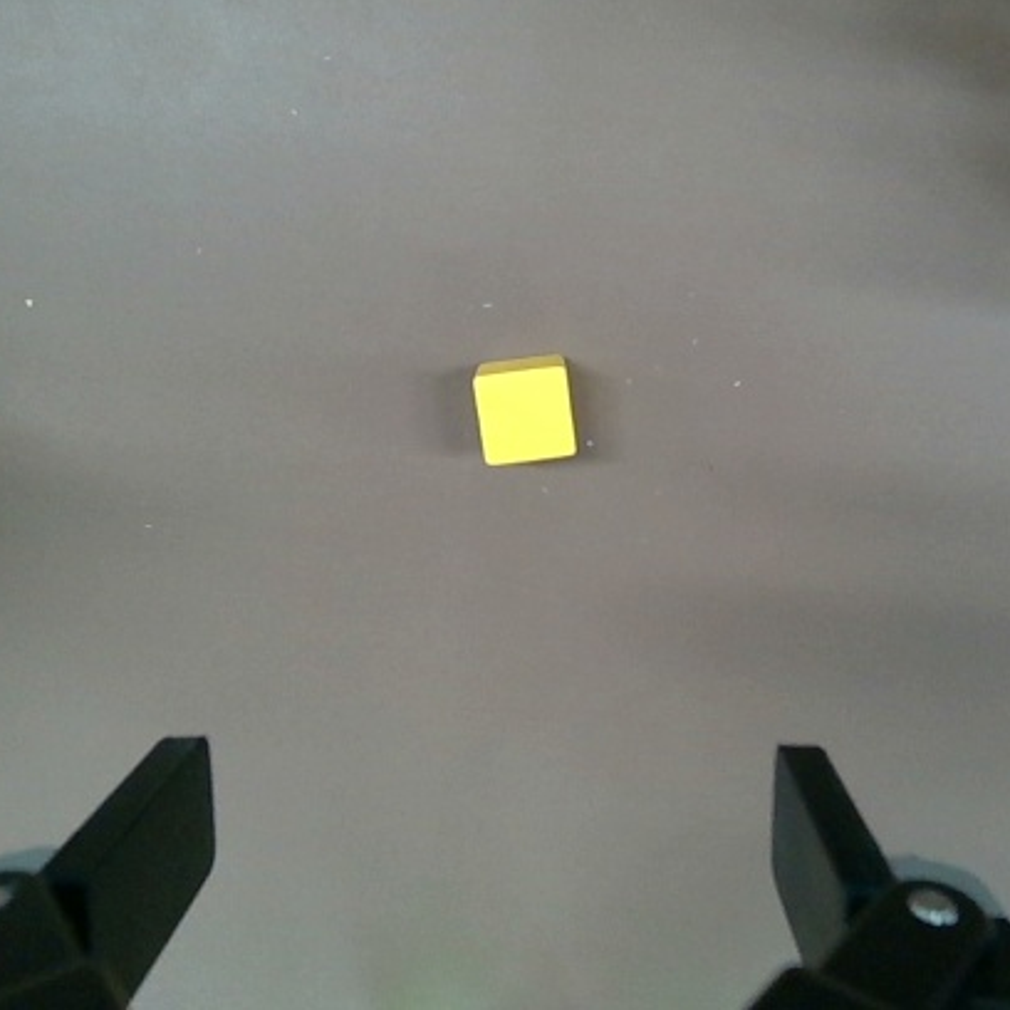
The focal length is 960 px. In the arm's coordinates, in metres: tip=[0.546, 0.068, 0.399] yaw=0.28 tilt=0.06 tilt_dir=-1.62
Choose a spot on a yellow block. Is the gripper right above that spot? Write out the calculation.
Yellow block: pixel (523, 392)
Where the gripper would land: (552, 415)
Offset right in the image ≈ -0.015 m
Offset up in the image ≈ 0.013 m
Image right, in the arm's axes = (cos(yaw), sin(yaw)) = (cos(0.28), sin(0.28)) = (0.961, 0.276)
Image up, in the arm's axes = (-sin(yaw), cos(yaw)) = (-0.276, 0.961)
Move = offset right * image right + offset up * image up = -0.015 * (0.961, 0.276) + 0.013 * (-0.276, 0.961) = (-0.018, 0.008) m
Target = tip + move = (0.546, 0.068) + (-0.018, 0.008) = (0.528, 0.076) m
Distance to move = sqrt((-0.018)^2 + 0.008^2) = 0.01970 m
Lined up (within 0.02 m)? 0.01970 < 0.02, so yes
